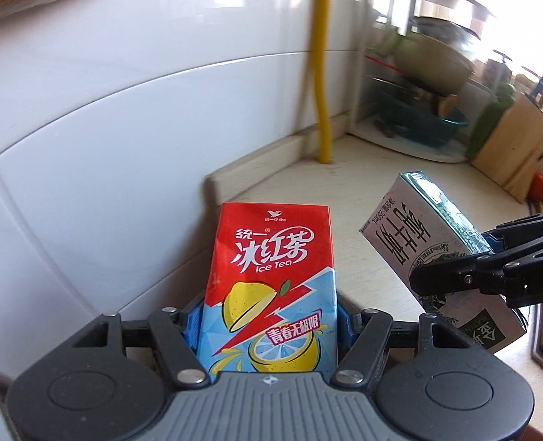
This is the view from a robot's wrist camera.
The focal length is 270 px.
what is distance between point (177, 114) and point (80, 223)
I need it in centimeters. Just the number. 13.9
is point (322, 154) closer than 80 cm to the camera Yes.
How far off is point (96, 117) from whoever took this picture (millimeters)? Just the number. 174
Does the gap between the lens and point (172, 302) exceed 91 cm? No.
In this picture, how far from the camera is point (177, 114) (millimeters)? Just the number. 238
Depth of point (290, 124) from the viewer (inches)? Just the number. 15.2
